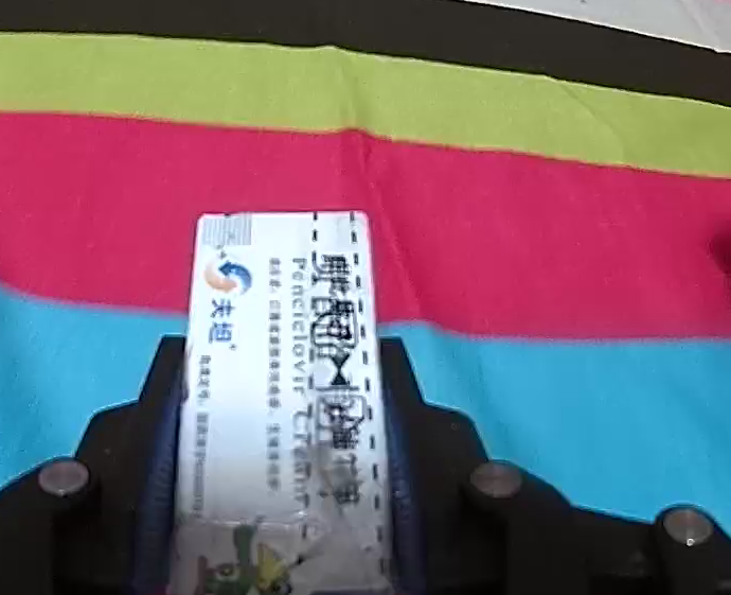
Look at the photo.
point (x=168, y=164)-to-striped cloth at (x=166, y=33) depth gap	1.2 in
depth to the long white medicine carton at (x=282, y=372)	4.1 in
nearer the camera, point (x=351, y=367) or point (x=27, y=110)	Point (x=351, y=367)
